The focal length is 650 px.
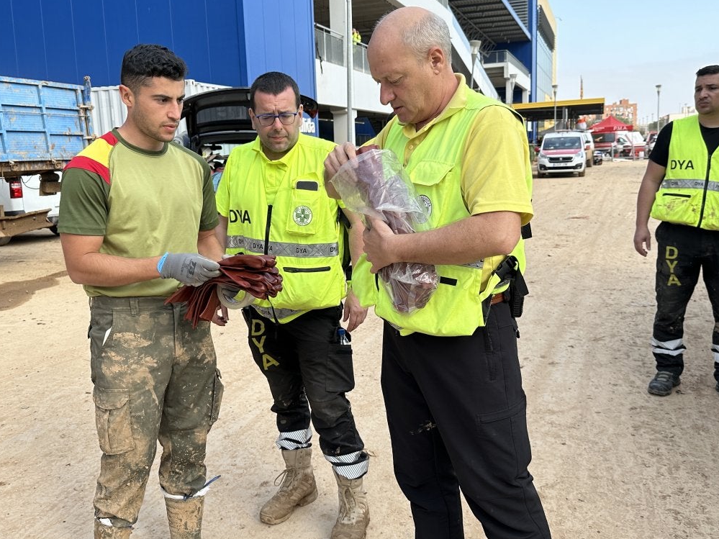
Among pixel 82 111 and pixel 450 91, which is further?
pixel 82 111

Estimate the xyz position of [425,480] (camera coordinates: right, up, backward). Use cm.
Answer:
(24, -76, -239)

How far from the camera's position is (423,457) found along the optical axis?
237 cm

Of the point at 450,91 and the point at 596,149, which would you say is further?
the point at 596,149

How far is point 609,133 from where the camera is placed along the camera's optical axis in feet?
174

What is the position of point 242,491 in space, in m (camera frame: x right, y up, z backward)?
(-0.61, -1.15, -3.35)

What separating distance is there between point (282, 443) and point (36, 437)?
1.77 meters

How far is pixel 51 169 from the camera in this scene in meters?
9.02

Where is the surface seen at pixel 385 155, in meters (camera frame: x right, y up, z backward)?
(0.08, 0.36, -2.06)

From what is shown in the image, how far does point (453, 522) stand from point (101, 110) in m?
14.0

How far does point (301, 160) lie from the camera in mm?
2984

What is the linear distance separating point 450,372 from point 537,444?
201 cm

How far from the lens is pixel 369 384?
15.6ft

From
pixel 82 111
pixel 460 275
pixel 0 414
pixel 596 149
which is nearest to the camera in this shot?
pixel 460 275

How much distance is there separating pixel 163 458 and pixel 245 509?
0.71 m

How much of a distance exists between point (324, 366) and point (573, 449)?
1676mm

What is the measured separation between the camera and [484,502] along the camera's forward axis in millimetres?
2082

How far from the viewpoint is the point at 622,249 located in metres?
9.81

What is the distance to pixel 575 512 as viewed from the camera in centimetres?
313

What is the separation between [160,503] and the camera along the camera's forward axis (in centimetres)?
327

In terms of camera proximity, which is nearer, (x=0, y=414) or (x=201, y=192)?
(x=201, y=192)

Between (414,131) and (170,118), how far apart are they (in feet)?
2.92

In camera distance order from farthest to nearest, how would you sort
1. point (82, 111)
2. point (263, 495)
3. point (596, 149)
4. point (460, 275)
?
point (596, 149) → point (82, 111) → point (263, 495) → point (460, 275)
